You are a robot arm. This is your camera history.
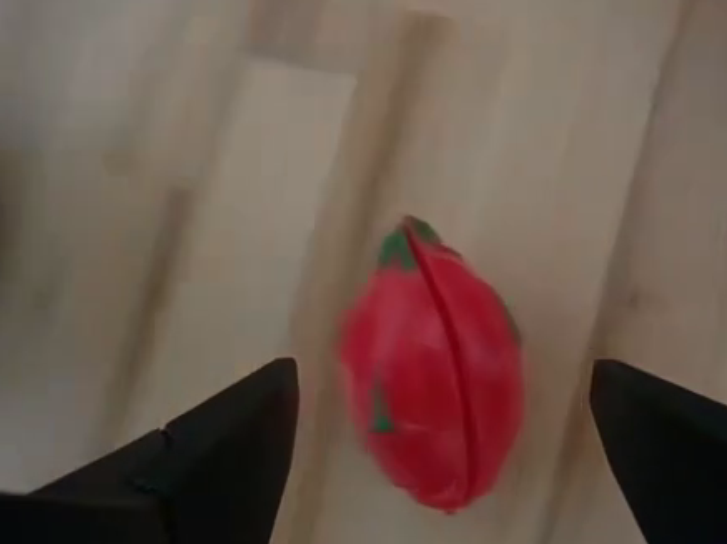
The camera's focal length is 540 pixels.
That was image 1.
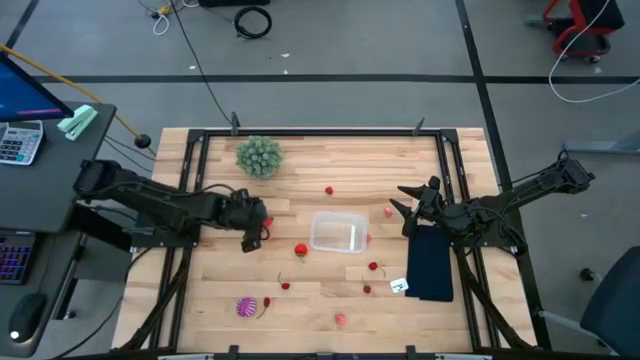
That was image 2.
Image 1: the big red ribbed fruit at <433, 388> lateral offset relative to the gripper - 0.2 cm left
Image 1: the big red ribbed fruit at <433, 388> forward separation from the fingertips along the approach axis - 1.6 cm
